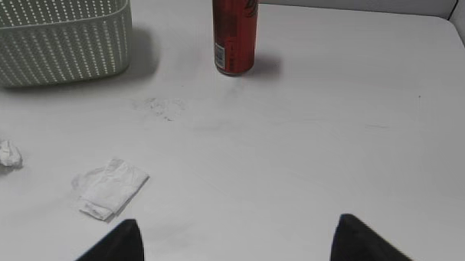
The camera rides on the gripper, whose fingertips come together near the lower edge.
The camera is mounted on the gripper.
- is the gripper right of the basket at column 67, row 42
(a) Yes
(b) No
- (a)
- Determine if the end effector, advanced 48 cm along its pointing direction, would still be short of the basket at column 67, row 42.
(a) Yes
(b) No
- (b)
